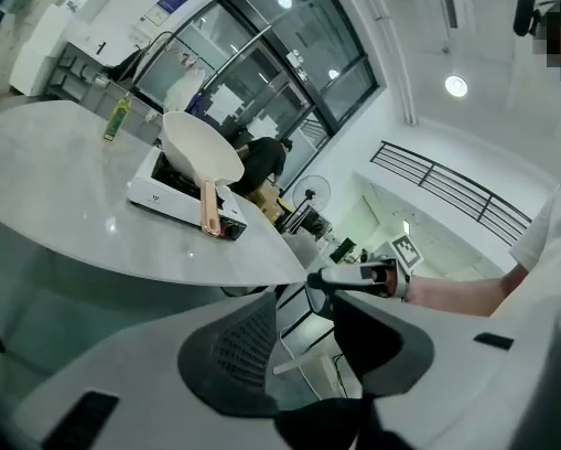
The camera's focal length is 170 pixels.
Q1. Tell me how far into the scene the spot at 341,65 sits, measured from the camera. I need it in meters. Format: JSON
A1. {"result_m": 2.36}

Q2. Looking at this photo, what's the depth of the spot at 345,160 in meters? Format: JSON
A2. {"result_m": 3.35}

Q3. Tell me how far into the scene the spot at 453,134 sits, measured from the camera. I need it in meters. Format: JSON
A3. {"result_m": 2.24}

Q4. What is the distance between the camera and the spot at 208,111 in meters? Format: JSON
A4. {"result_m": 2.19}

